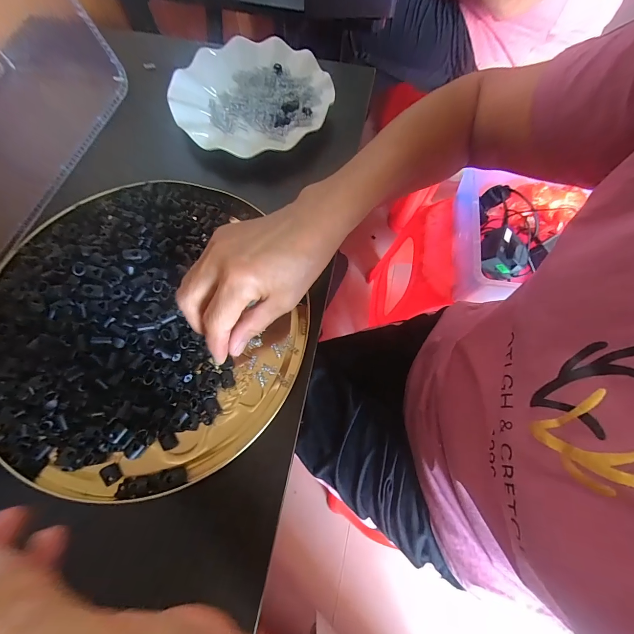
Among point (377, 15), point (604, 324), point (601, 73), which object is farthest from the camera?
point (377, 15)

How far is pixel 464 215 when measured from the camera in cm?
64.7

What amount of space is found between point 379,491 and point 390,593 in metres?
0.738

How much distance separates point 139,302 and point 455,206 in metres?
0.614

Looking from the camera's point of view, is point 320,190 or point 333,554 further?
point 333,554

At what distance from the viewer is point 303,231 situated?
0.227m

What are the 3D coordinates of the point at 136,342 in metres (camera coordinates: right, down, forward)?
(-0.151, 0.021, 0.263)

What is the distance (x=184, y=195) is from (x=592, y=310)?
0.366 meters

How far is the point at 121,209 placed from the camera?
12.66 inches

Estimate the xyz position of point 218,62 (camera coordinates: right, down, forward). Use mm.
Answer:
(-123, -320, 395)

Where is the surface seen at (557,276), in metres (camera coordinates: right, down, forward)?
(0.160, -0.027, 0.209)

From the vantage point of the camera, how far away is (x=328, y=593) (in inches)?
32.42

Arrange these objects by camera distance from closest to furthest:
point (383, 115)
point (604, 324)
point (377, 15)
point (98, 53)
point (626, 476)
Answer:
point (626, 476) < point (604, 324) < point (98, 53) < point (377, 15) < point (383, 115)

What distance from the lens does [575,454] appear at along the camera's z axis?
6.73 inches

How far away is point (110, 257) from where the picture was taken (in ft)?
0.882

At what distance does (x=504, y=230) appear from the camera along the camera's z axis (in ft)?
1.974

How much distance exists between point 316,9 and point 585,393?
1.915ft

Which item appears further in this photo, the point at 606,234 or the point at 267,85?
the point at 267,85

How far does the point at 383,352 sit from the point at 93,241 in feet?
1.289

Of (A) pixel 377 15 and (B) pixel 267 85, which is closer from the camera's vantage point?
(B) pixel 267 85

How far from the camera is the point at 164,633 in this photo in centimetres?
12.3

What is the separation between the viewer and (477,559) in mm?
311

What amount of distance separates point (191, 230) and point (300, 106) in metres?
0.197
